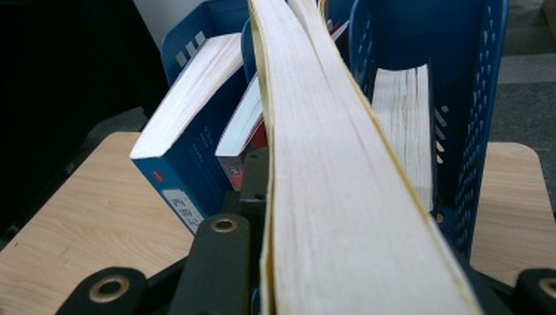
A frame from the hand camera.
How far is the point at (70, 15) away from the point at (12, 220) (centimeters)?
96.7 cm
How far is the point at (143, 248) located from the point at (153, 14) (centimeters)?
152.7 cm
Which lies at the greater depth: the point at (153, 14) or the point at (202, 146)?
the point at (153, 14)
The point at (70, 15) — depth (centimeters)?
144.8 cm
